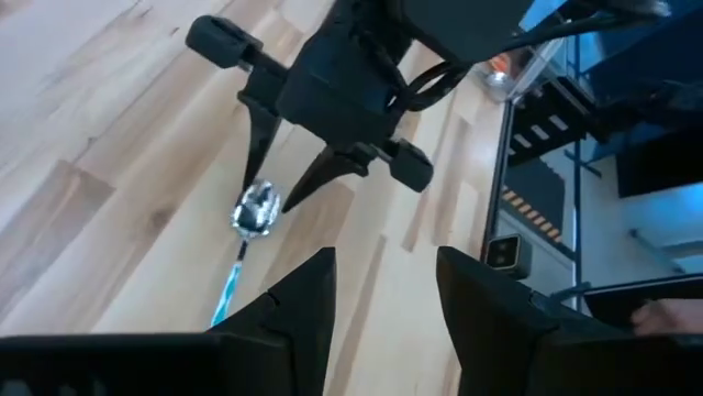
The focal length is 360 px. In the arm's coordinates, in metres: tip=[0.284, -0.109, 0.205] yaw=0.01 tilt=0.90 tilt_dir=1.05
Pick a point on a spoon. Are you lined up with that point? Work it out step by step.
Spoon: pixel (255, 212)
Where the gripper would land if lowered straight down: (222, 314)
Error right in the image ≈ 0.015 m
Error up in the image ≈ 0.085 m
Image right, in the arm's axes = (cos(yaw), sin(yaw)) = (cos(0.01), sin(0.01)) = (1.000, 0.010)
Image up, in the arm's axes = (-sin(yaw), cos(yaw)) = (-0.010, 1.000)
Move = error right × image right + error up × image up = 0.015 × (1.000, 0.010) + 0.085 × (-0.010, 1.000) = (0.014, 0.085) m
Goal = tip + move = (0.284, -0.109) + (0.014, 0.085) = (0.298, -0.024) m
Length of the move = √(0.014² + 0.085²) = 0.086 m
Lined up (within 0.02 m)? 0.086 ≥ 0.02, so no
